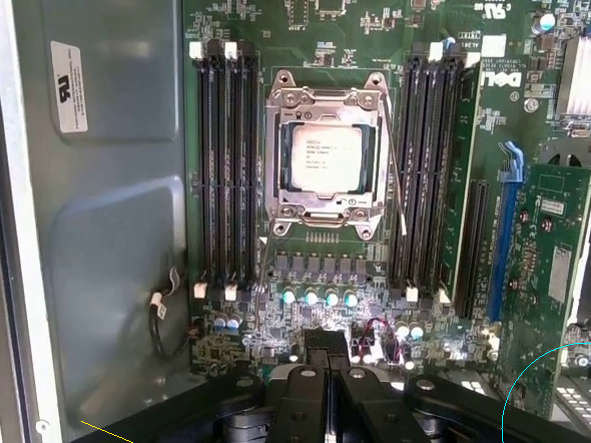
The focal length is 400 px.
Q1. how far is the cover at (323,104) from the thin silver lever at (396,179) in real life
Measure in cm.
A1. 6.4

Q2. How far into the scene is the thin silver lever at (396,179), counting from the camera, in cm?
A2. 24.3

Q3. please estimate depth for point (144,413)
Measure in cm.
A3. 9.3

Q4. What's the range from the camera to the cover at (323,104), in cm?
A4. 23.6

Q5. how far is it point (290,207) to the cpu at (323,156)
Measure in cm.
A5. 3.7

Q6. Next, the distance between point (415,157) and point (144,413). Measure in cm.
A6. 20.3

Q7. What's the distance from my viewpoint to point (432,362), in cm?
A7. 27.4

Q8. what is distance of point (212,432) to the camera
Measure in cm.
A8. 10.0

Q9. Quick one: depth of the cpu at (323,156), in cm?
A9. 24.1

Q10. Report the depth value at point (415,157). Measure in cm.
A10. 24.2

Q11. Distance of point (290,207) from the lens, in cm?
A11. 25.0

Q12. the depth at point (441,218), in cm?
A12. 25.0

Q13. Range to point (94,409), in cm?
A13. 16.7

